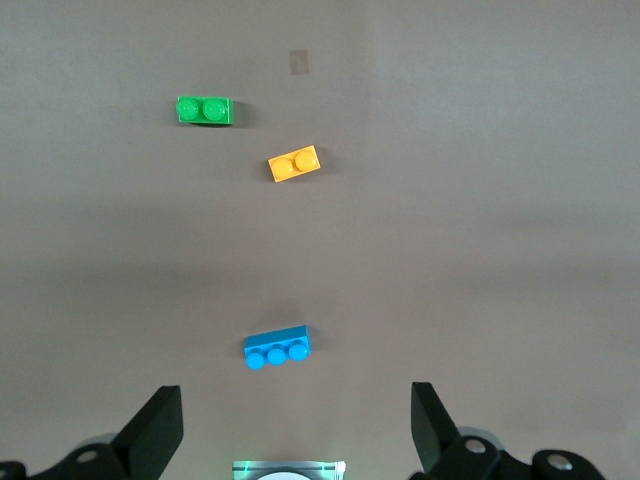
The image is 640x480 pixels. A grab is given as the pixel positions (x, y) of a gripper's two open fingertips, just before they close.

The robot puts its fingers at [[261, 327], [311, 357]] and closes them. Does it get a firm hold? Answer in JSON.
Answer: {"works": true}

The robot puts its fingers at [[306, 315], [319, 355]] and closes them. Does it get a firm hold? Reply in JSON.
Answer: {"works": false, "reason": "slips"}

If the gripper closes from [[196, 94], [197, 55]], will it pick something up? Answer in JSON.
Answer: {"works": false, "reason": "misses"}

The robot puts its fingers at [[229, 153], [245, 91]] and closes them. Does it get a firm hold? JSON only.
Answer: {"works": false, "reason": "slips"}

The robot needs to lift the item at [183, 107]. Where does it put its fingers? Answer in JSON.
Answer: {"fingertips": [[207, 90], [209, 131]]}

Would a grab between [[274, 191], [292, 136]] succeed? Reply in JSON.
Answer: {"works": true}

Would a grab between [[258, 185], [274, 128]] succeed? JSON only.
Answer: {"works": false, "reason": "slips"}

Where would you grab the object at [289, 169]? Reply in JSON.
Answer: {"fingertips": [[288, 144], [300, 180]]}

